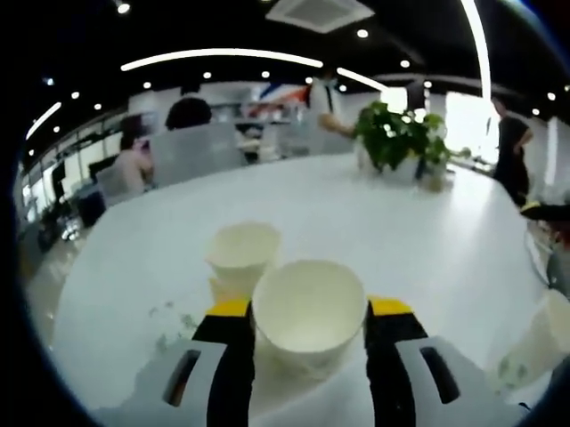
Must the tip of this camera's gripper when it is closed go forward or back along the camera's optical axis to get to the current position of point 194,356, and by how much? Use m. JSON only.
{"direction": "back", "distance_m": 0.075}

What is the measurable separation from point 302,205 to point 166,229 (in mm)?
326

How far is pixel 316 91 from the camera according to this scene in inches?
47.35

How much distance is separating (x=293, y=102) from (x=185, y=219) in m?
5.699

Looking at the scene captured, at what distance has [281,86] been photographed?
14.915 ft

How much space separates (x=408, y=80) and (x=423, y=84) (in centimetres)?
358.3

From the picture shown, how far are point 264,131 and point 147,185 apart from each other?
1.639m

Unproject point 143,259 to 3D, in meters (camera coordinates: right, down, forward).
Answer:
(-0.291, 0.073, 0.248)

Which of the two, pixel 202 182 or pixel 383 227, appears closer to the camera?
pixel 383 227

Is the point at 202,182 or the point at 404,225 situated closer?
the point at 404,225

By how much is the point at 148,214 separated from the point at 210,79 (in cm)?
488.9

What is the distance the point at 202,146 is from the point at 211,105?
13.840 feet

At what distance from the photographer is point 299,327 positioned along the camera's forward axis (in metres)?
0.086

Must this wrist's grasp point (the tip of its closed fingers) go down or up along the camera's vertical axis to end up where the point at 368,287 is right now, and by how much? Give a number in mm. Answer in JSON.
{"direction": "down", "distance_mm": 35}

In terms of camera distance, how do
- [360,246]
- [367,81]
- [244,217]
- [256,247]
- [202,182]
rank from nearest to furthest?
[256,247] → [360,246] → [244,217] → [202,182] → [367,81]

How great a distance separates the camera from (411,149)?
1.763 ft

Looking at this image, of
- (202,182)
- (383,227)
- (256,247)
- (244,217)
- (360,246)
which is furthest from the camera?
(202,182)

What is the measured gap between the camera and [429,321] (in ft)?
0.505

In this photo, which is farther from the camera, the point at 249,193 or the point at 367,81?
the point at 367,81

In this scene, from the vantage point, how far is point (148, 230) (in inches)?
13.33

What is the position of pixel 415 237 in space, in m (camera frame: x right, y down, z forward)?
(0.209, 0.035, 0.309)

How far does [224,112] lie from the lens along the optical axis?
12.971ft

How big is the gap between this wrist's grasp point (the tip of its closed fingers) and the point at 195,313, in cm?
14.4

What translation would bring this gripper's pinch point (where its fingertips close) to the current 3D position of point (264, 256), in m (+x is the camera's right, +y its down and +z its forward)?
(-0.028, -0.020, 0.024)

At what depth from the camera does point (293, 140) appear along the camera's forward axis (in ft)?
8.151

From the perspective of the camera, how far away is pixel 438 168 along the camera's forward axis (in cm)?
53.7

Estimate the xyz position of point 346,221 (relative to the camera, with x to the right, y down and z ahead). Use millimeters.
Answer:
(86, 6, 370)
